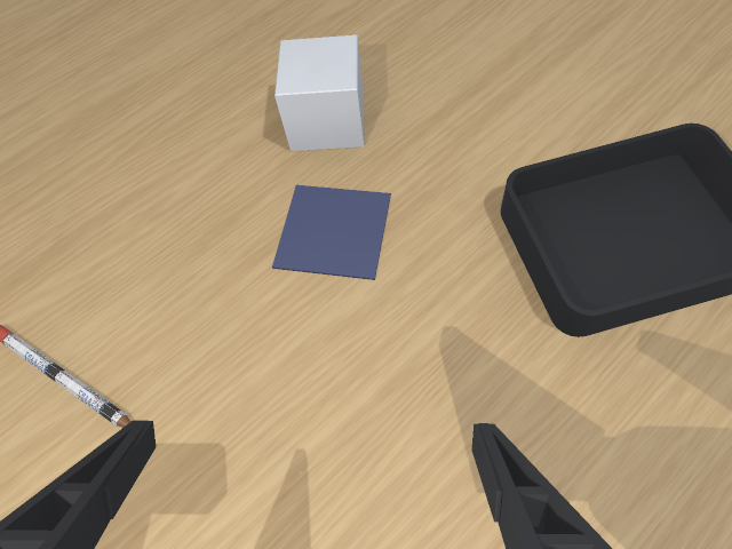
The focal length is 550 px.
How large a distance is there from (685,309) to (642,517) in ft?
0.428

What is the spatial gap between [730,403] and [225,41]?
18.95 inches

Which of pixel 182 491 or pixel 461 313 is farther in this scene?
pixel 461 313

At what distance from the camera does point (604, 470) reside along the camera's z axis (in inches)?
11.89

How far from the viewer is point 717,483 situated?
11.60 inches

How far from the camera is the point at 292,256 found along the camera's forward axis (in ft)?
1.260

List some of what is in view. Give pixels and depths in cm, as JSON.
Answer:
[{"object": "cube", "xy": [320, 93], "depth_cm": 38.3}, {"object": "pencil", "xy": [64, 379], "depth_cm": 34.6}, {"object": "tile", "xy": [333, 232], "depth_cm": 39.1}, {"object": "tray", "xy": [626, 228], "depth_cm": 37.3}]

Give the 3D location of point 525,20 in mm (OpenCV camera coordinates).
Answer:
(141, -225, 489)

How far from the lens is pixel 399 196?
0.405 metres

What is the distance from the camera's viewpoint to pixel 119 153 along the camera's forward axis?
0.448m

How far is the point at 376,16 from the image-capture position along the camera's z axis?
0.508 metres

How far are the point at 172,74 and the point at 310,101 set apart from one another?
6.92 inches

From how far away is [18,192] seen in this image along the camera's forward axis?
0.436 m

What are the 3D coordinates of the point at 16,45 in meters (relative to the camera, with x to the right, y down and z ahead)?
(-0.334, -0.219, 0.530)

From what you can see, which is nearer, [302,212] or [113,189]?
[302,212]

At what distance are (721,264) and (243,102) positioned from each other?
376 millimetres

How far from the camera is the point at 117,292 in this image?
1.259ft
